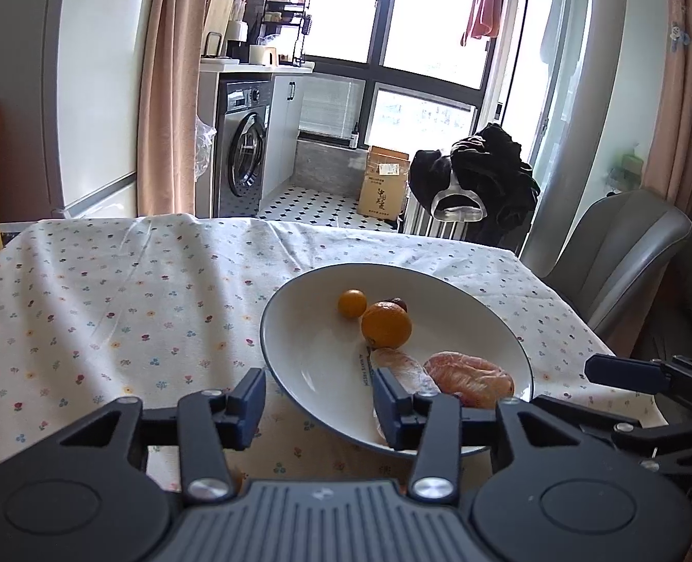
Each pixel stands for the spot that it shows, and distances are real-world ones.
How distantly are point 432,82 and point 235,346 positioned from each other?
8.692 ft

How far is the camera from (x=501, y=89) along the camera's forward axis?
7.114ft

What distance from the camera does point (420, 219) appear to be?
4.217 feet

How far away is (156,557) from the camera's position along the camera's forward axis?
0.039 meters

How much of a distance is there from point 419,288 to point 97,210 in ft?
2.988

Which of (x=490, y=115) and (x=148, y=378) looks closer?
(x=148, y=378)

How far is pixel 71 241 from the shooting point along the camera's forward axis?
36.3 centimetres

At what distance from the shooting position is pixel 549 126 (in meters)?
1.313

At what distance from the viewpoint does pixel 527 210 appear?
3.683 feet

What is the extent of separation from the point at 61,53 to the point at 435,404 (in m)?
0.954

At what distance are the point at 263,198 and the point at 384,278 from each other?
206.9 cm

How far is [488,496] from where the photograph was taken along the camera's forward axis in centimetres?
5.4

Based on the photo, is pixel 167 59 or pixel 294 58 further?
pixel 294 58

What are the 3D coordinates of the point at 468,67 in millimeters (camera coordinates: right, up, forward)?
(866, 1475, 2265)

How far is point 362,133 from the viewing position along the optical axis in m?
2.680

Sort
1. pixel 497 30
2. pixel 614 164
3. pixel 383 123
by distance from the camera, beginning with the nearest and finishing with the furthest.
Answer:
pixel 614 164 < pixel 497 30 < pixel 383 123

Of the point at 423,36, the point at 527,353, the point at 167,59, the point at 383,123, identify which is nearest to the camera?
the point at 527,353

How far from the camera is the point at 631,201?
0.943m

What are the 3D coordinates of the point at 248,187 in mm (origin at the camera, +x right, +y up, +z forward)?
(-504, 487, 1908)

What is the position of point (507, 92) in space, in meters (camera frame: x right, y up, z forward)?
(0.937, 1.070, 1.867)

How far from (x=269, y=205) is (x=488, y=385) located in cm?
230.6

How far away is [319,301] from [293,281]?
0.089 ft

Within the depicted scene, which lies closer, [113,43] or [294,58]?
[113,43]
